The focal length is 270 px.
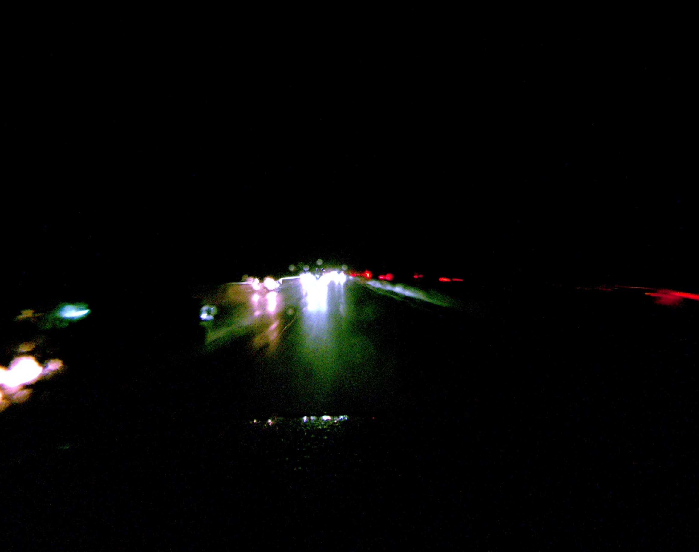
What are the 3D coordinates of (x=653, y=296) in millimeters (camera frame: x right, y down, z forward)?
(15537, 1037, 14844)

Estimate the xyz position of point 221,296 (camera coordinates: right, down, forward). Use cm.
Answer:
(-1028, 168, 2151)

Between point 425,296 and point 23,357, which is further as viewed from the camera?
point 425,296

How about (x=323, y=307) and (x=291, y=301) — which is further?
(x=291, y=301)

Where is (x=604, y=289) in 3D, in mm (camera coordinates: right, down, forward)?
(15284, 851, 17274)

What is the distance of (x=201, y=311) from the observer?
19.2ft

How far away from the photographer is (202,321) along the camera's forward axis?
5807mm

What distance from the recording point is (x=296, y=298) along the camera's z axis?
719 inches

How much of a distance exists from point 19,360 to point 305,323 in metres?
6.52

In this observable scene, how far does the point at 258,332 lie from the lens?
25.8 ft

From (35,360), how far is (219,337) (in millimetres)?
4284

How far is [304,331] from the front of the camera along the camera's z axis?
7842 mm

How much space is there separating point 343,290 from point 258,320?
44.3 ft

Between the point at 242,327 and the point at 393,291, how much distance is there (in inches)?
426

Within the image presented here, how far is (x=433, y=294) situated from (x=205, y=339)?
25.4 feet

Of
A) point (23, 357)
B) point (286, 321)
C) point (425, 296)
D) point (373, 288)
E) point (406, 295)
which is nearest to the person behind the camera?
point (23, 357)

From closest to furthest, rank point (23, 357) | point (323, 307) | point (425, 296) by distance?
1. point (23, 357)
2. point (425, 296)
3. point (323, 307)

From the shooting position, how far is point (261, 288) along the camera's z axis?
2700 cm

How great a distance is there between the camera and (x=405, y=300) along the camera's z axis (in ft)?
45.5

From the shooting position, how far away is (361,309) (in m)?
11.8

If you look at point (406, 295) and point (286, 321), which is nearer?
point (286, 321)

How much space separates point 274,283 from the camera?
27611 mm

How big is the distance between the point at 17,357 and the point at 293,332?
532 centimetres
